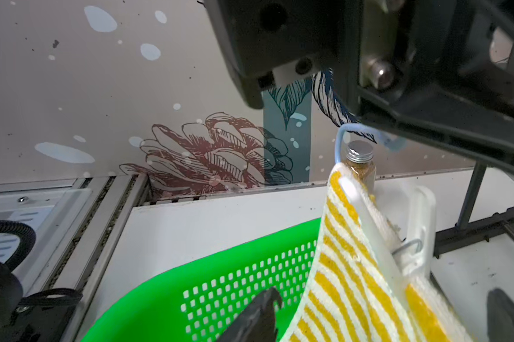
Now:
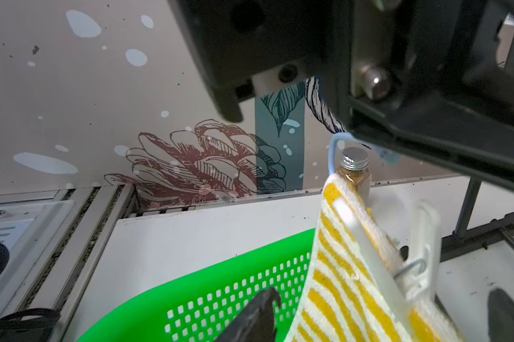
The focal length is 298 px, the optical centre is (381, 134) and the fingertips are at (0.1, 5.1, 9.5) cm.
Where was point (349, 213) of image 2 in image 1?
[352, 188]
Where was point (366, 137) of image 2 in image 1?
[371, 123]
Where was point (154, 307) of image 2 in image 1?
[171, 287]
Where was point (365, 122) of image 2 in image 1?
[371, 110]
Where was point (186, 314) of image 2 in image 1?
[201, 295]
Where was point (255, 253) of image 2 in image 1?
[265, 239]
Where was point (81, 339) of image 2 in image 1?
[101, 318]
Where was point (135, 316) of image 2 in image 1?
[153, 296]
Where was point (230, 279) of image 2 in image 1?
[241, 263]
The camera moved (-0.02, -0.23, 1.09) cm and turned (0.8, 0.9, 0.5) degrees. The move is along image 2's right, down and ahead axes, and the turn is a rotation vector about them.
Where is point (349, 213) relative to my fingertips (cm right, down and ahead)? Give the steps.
Same point in image 1: (352, 188)
Lens distortion: small, but non-square pixels can throw off triangulation
Estimated depth ≈ 12.8 cm
Right of the camera ≈ -1.3 cm
Down from the camera ≈ 3.2 cm
From the fingertips = (right, down, depth) − fingertips = (-1.3, 3.2, 12.8) − (0.1, 5.1, 9.5) = (-1.4, -1.9, 3.3) cm
If I closed now, would that point be between the fingertips? no
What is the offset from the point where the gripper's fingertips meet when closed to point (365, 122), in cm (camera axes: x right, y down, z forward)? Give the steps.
Same point in image 1: (371, 110)
Lens distortion: small
Corrected for the turn = (371, 110) rotated by (-0.8, -0.9, -0.5) degrees = (366, 114)
Parallax in y = 114 − 122 = -8 px, too small to triangulate
Estimated depth ≈ 8.0 cm
Right of the camera = (x − centre x) × depth / focal length = (365 − 381) × 8.0 / 298 = -0.4 cm
Down from the camera = (y − centre y) × depth / focal length = (122 − 134) × 8.0 / 298 = -0.3 cm
From the fingertips = (right, down, depth) − fingertips = (-0.4, -0.3, 8.0) − (0.1, 5.1, 9.5) = (-0.5, -5.4, -1.5) cm
If I closed now, would that point be between the fingertips? no
